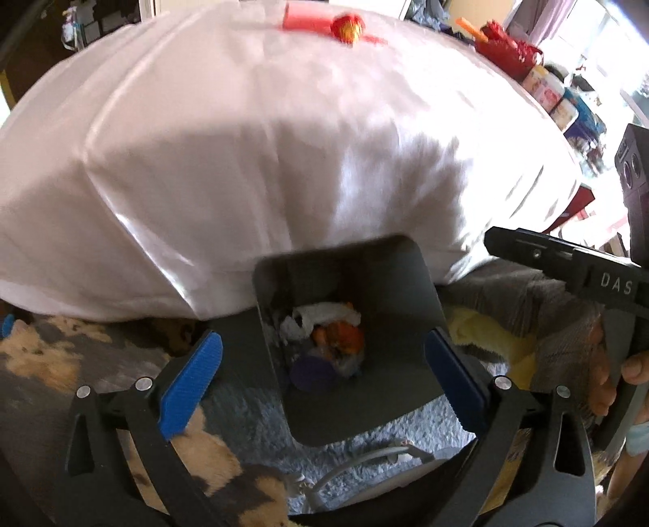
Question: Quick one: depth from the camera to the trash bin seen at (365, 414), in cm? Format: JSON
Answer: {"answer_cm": 20.2}

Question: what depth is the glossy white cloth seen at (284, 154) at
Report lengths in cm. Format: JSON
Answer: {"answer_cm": 13.5}

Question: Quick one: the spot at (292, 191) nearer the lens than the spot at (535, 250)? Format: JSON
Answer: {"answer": false}

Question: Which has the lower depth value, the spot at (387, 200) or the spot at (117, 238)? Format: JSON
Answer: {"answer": "spot at (117, 238)"}

